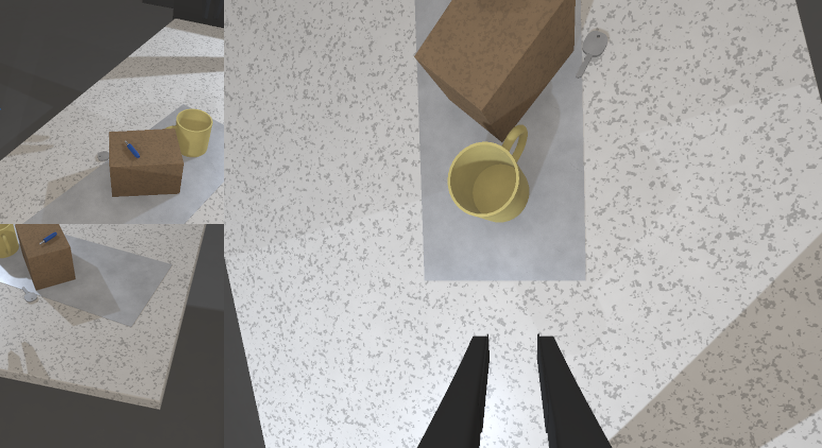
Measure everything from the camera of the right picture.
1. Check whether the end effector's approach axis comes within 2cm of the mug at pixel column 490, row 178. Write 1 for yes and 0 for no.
0
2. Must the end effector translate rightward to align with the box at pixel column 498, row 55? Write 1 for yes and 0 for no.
0
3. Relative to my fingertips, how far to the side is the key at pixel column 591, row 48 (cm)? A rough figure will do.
Right: 9cm
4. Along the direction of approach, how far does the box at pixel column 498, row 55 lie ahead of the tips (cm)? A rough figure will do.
23cm
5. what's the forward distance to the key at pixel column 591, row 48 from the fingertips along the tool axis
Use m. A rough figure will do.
0.32m
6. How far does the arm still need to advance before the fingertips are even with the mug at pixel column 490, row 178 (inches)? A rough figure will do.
11in
